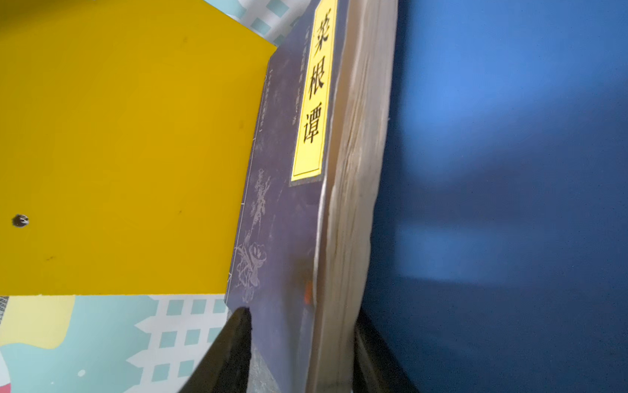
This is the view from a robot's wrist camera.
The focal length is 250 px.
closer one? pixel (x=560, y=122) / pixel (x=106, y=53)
pixel (x=560, y=122)
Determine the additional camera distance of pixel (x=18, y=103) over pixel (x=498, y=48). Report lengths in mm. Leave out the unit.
41
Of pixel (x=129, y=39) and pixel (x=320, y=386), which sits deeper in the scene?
pixel (x=129, y=39)
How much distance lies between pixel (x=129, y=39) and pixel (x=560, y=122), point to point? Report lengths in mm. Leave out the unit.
217
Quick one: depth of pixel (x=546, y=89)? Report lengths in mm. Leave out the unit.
71
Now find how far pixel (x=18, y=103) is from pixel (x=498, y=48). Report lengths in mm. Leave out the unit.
220
